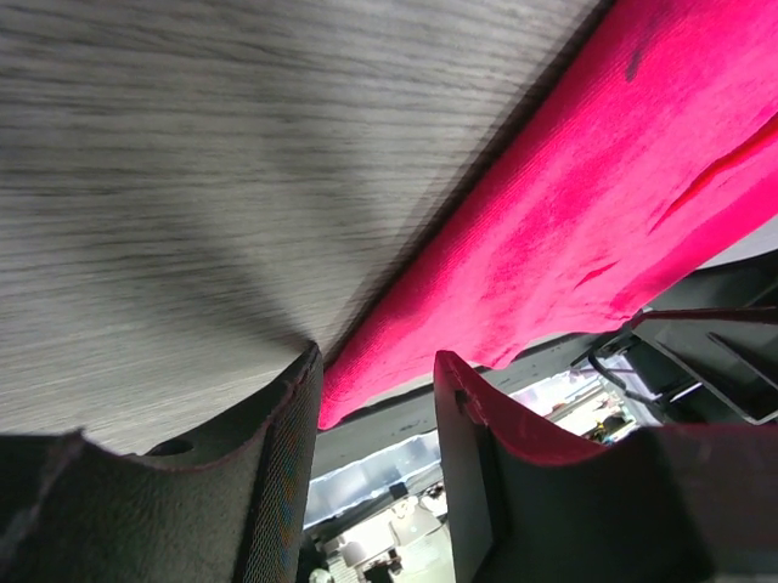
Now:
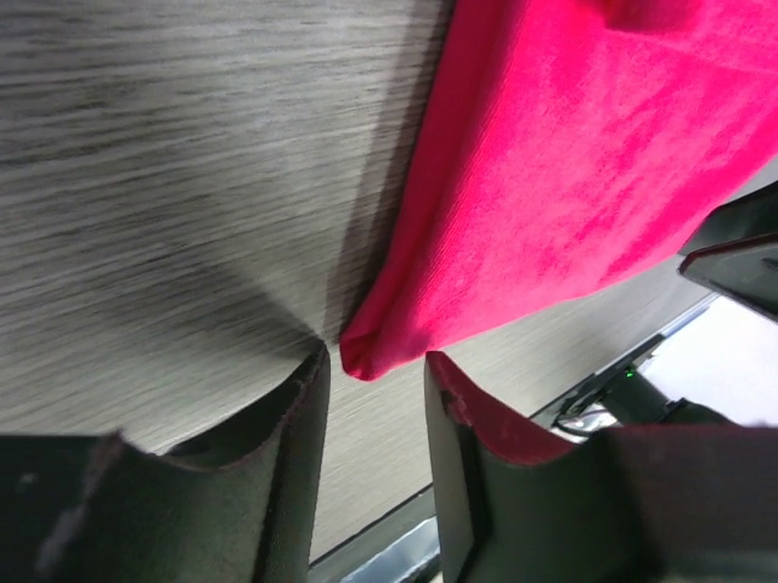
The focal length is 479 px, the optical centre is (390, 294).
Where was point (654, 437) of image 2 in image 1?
on the gripper
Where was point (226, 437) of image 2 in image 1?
on the gripper
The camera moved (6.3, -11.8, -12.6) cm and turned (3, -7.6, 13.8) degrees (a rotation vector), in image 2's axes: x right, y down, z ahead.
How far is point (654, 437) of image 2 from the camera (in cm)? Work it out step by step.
Same point in image 1: it moves with the camera, so can't triangulate
Depth ≈ 3.4 cm
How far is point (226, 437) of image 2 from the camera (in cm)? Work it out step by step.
Same point in image 1: it moves with the camera, so can't triangulate
Depth ≈ 7.8 cm
